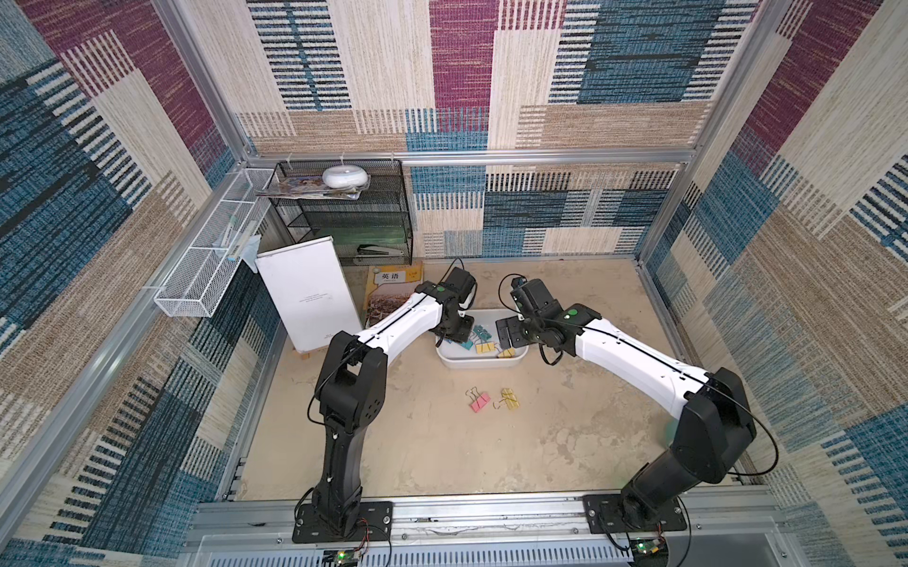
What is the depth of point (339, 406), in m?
0.54
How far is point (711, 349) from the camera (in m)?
0.95
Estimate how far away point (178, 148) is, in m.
0.74
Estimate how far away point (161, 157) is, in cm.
69.7
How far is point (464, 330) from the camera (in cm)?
85.5
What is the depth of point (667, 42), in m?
0.78
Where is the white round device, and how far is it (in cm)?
(345, 177), 88.1 cm
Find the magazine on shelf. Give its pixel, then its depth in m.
(314, 187), 0.917 m
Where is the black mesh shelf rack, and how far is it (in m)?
(372, 229), 1.115 m
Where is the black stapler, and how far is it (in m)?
(366, 248), 1.124 m
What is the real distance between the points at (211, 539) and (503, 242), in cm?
106.3
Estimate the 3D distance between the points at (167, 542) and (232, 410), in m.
0.28
